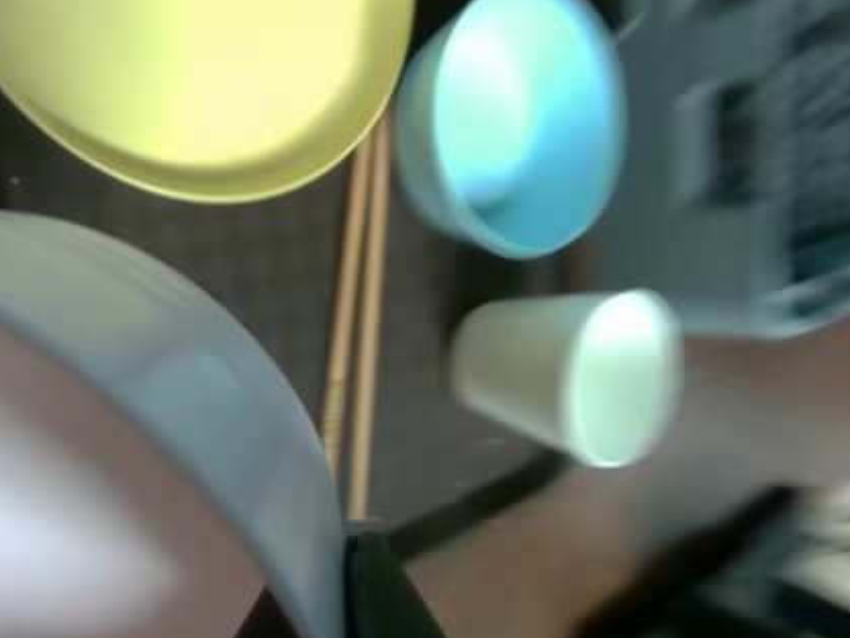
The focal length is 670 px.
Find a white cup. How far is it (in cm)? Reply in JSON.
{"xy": [567, 362], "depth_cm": 26.8}
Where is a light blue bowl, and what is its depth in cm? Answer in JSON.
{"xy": [509, 144], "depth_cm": 34.4}
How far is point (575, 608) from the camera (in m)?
0.424
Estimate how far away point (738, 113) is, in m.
0.320
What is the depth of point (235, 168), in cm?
26.4
